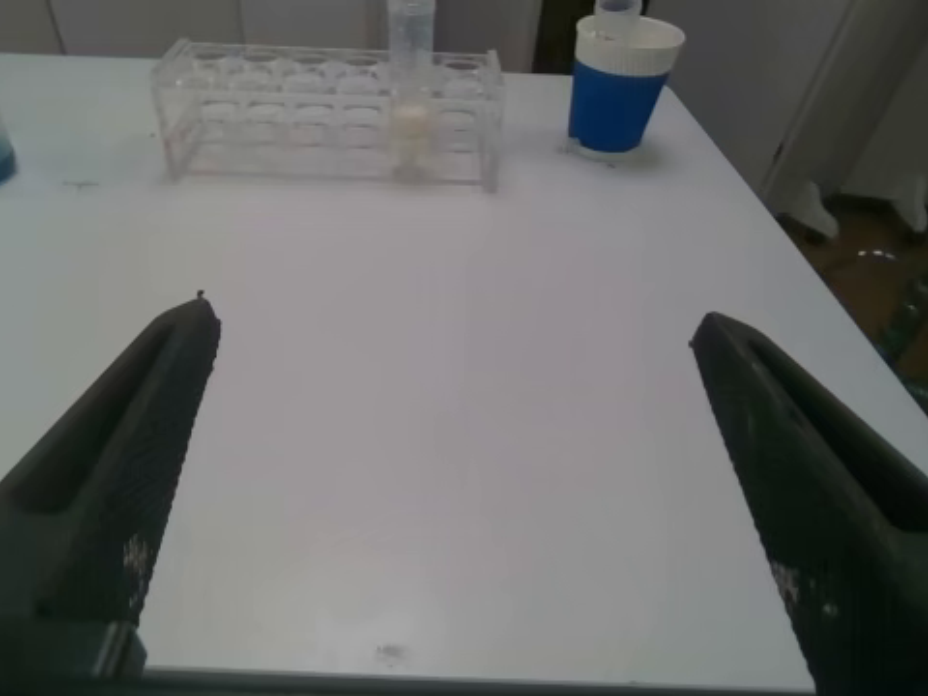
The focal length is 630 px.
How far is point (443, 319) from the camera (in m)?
0.35
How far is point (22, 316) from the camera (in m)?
0.34
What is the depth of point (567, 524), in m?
0.26
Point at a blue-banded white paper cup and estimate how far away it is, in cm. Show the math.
Position in the image: (625, 66)
Opposite edges: (572, 83), (659, 92)
Size in pixels = sqrt((659 - 572)^2 + (92 - 83)^2) = 87 px
Actual size: about 6.3 cm
Distance from the camera = focal length * actual size / size in pixels = 630 * 6.3 / 87 = 45.6 cm
